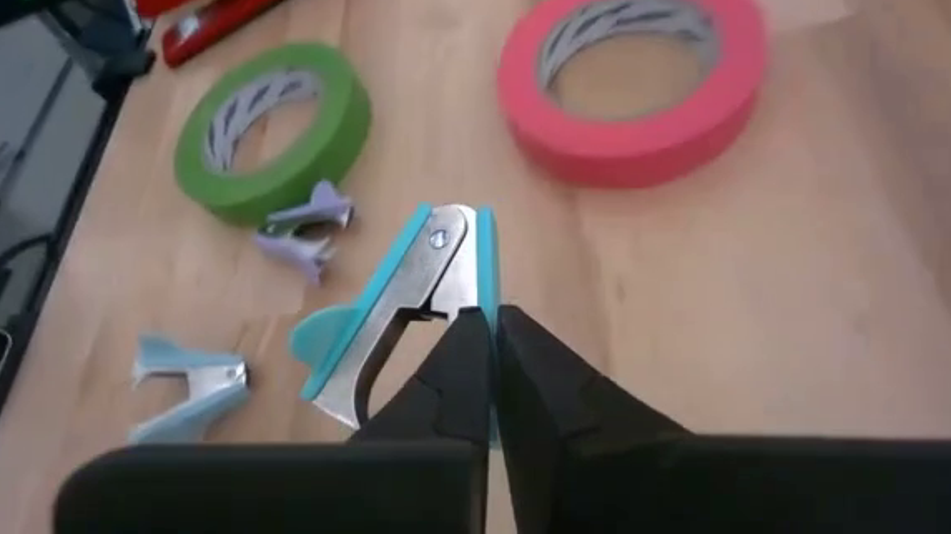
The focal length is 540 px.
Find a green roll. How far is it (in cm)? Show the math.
Location: (301, 70)
Edges: (179, 180), (363, 88)
Apparent size = sqrt((363 - 179)**2 + (180 - 88)**2) = 206 px
Actual size ~ 12.0 cm
Depth = focal length * actual size / apparent size = 540 * 12.0 / 206 = 31.5 cm
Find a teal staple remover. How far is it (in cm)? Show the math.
Location: (434, 278)
Edges: (316, 405), (494, 232)
Apparent size = sqrt((494 - 316)**2 + (405 - 232)**2) = 248 px
Actual size ~ 5.5 cm
Depth = focal length * actual size / apparent size = 540 * 5.5 / 248 = 12.0 cm
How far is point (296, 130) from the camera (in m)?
0.337
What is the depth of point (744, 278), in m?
0.205
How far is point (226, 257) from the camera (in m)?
0.305
